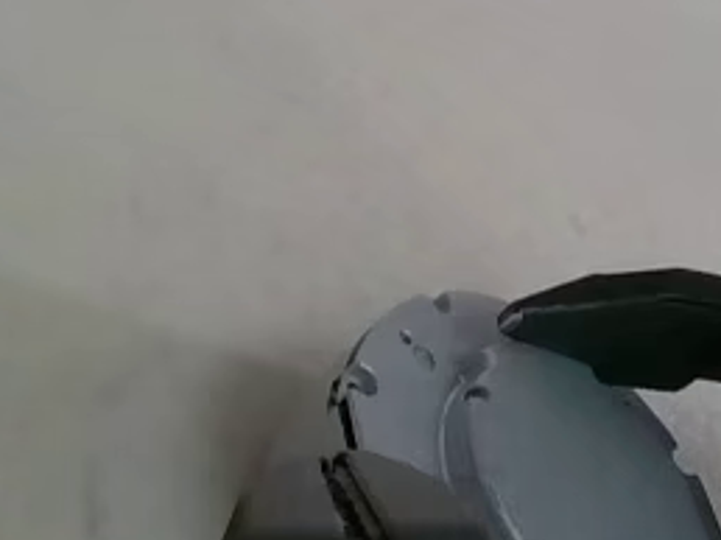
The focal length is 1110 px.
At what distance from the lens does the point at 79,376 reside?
7.85 inches

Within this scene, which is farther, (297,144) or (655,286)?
(297,144)

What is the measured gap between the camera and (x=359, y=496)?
0.08 meters

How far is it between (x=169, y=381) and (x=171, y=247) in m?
0.04

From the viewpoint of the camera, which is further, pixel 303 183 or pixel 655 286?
pixel 303 183

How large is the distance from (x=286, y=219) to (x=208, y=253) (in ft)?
0.10

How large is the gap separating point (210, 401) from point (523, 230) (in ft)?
0.49

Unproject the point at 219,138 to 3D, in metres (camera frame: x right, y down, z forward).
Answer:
(-0.036, -0.033, 0.278)

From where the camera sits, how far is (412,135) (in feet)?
1.10

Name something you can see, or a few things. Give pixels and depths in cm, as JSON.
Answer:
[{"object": "lid", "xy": [546, 485], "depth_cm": 18.0}]

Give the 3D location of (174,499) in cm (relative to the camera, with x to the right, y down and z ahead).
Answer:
(-3.3, 4.2, 19.3)

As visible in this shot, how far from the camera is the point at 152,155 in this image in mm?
257

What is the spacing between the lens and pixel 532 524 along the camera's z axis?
16.8cm

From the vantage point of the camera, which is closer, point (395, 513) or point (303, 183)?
point (395, 513)

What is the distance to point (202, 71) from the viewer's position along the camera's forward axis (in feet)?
0.97

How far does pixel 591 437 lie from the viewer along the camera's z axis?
7.89 inches

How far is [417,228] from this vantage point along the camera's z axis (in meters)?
0.30

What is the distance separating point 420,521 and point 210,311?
0.16 metres
